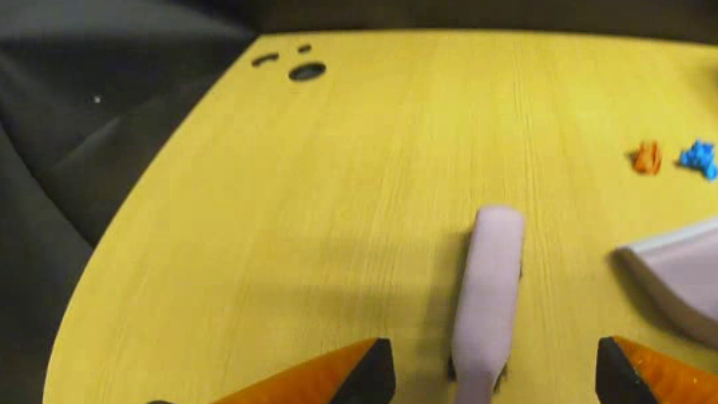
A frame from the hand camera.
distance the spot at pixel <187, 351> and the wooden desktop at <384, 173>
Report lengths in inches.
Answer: 10.3
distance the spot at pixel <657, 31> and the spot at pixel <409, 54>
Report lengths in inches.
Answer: 15.5
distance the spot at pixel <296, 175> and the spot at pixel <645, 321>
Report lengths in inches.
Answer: 13.7
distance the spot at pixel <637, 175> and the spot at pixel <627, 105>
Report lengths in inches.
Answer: 5.4
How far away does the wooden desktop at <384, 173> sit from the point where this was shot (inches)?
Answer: 16.4
